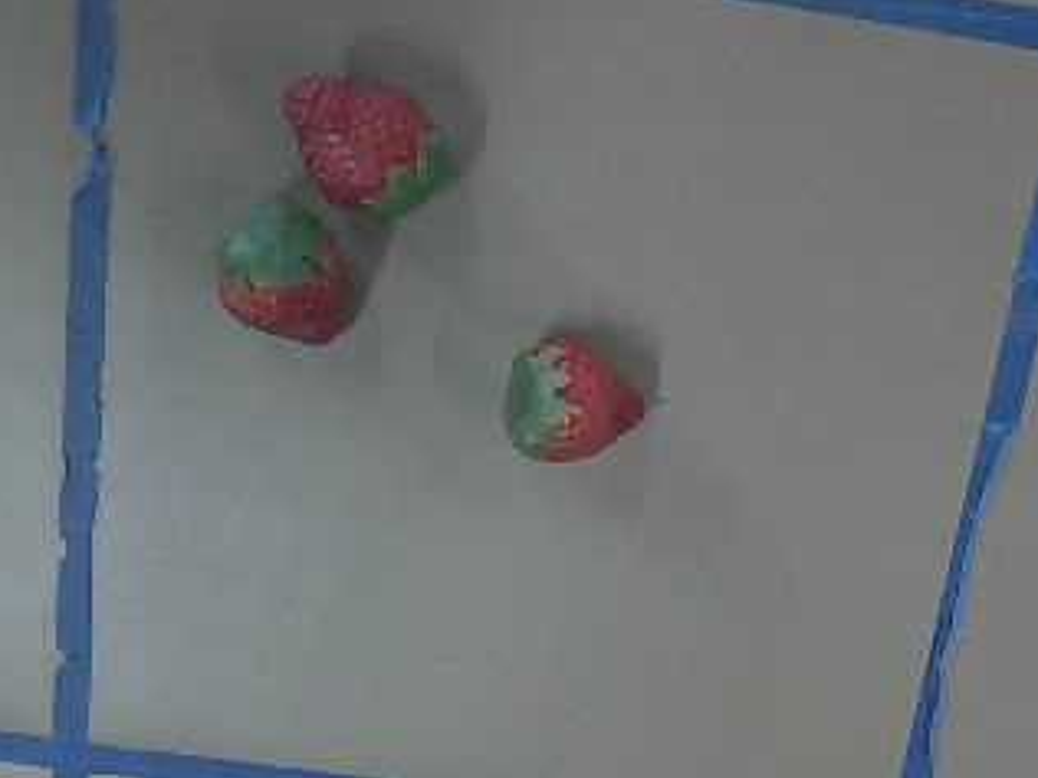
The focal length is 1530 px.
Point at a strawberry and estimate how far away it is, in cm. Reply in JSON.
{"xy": [369, 142], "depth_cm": 35.5}
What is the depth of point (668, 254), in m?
0.395
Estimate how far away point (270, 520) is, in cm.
41.5
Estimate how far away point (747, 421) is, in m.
0.410
